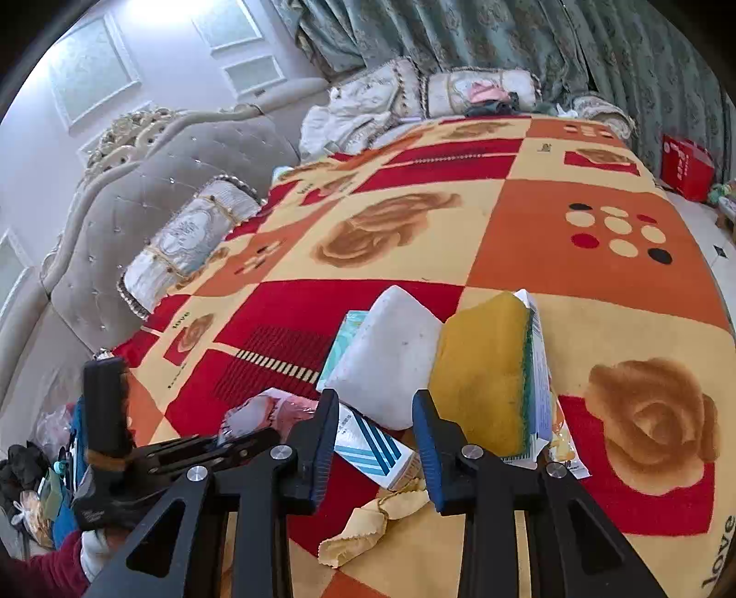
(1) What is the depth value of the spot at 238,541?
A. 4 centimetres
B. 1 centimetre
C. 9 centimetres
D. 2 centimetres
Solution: A.
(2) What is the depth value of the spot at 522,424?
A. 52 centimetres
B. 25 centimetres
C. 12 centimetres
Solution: C.
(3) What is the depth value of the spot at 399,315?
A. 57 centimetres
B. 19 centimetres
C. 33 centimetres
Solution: B.
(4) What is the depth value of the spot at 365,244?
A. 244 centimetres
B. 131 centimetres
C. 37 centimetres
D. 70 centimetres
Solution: C.
